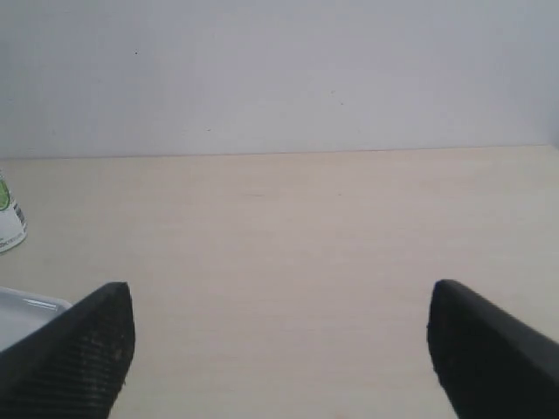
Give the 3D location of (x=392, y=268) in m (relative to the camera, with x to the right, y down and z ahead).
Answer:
(0.119, 0.079, 0.448)

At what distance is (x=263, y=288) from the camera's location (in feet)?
1.39

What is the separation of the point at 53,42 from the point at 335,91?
16.30 inches

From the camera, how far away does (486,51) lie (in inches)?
24.64

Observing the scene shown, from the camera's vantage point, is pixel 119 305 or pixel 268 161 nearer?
pixel 119 305

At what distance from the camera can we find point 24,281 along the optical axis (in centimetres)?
44.3

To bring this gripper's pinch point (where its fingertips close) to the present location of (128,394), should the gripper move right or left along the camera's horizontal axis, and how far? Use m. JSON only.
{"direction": "left", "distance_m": 0.037}

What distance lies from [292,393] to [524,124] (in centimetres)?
58.7

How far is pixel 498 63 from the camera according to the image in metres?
0.64

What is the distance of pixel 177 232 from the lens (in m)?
0.52

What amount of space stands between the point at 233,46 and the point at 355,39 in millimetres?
174

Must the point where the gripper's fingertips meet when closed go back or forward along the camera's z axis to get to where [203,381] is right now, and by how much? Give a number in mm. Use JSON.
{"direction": "forward", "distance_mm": 214}

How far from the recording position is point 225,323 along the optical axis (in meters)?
0.39

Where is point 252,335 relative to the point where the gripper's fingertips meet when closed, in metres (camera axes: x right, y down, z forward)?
(-0.024, 0.090, 0.253)

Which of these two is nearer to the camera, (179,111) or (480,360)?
(480,360)

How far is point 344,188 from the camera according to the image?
604mm

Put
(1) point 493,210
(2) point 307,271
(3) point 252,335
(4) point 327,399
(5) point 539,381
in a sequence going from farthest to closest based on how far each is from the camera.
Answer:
(1) point 493,210 → (2) point 307,271 → (3) point 252,335 → (4) point 327,399 → (5) point 539,381

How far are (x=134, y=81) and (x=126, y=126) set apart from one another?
7.7cm

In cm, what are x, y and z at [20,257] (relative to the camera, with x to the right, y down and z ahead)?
(-28.2, 7.2, 47.5)

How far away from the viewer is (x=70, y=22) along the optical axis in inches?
23.80

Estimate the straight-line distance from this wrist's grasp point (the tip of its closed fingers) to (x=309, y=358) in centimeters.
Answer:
25.3

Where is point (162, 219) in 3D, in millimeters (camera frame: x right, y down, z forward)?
(-146, 34, 541)

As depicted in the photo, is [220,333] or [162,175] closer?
[220,333]

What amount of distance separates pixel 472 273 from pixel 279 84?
1.246 ft

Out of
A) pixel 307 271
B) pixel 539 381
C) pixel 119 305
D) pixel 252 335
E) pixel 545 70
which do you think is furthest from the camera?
pixel 545 70

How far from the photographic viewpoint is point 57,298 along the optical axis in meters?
0.42

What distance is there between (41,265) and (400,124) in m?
0.53
